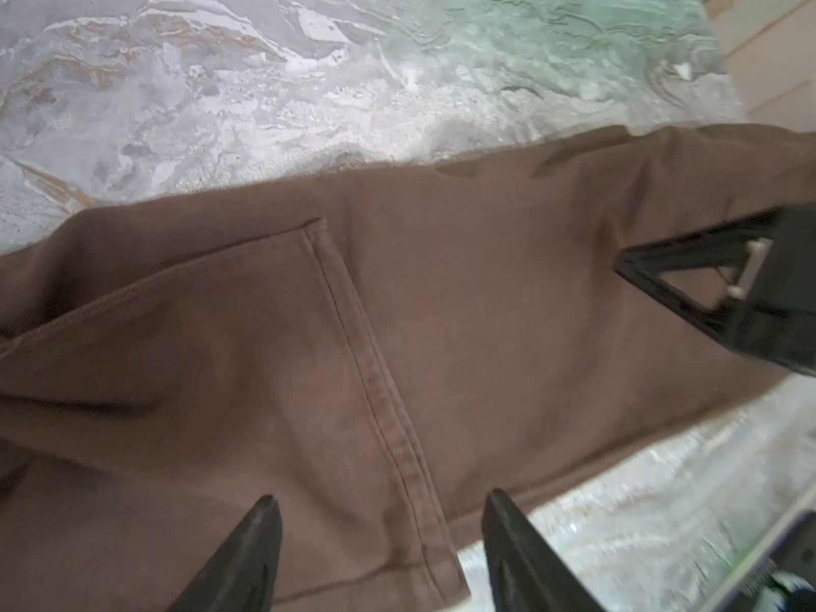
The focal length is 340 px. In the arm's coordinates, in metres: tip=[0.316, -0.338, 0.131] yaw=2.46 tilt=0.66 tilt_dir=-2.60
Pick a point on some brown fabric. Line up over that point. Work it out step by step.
Brown fabric: pixel (372, 342)
Going straight down, the gripper lands at: (326, 437)
Error right in the picture ≈ 0.027 m
Error up in the picture ≈ 0.053 m
Picture right, in the arm's axes = (cos(yaw), sin(yaw)) = (cos(2.46), sin(2.46)) = (-0.777, 0.630)
Picture up, in the arm's axes = (-sin(yaw), cos(yaw)) = (-0.630, -0.777)
Move = error right · picture right + error up · picture up = 0.027 · (-0.777, 0.630) + 0.053 · (-0.630, -0.777) = (-0.054, -0.024) m
Goal = tip + move = (0.316, -0.338) + (-0.054, -0.024) = (0.262, -0.362) m
Length of the move = √((-0.054)² + (-0.024)²) = 0.059 m
Lined up to begin with (within 0.02 m)? 0.059 ≥ 0.02, so no
